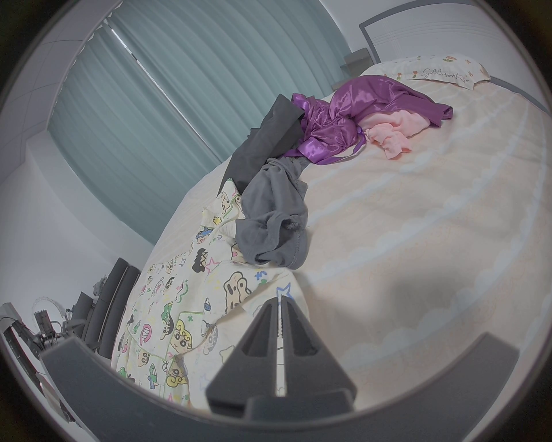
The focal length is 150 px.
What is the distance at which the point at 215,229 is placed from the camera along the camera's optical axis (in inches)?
10.77

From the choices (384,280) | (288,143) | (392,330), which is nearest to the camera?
(392,330)

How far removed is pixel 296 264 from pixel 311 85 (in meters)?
1.558

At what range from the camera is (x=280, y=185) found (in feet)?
0.673

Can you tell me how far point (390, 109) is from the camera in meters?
0.165

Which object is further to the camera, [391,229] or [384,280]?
[391,229]

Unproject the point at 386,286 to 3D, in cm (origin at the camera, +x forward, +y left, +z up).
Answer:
(9.4, -8.7, -5.0)

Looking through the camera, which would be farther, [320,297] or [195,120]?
[195,120]

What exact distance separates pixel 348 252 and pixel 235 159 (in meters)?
0.258

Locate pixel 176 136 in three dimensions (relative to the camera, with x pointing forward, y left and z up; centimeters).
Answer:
(110.3, 92.2, 78.9)

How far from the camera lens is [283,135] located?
0.257m

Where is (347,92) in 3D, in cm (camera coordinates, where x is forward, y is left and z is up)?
(21.3, -13.9, 24.8)

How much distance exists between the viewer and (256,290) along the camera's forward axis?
13.3cm

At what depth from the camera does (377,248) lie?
117 mm

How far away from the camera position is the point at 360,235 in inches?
5.31

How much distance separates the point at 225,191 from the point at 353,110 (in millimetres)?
287

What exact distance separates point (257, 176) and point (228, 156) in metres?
1.285

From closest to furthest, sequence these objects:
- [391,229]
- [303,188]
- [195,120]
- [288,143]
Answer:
[391,229]
[303,188]
[288,143]
[195,120]

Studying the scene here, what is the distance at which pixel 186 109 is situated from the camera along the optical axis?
0.982 meters

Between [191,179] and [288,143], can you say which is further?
[191,179]

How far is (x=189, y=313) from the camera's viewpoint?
0.166 m

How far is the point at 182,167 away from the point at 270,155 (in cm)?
146.2

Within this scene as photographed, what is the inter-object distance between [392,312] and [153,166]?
6.257 ft
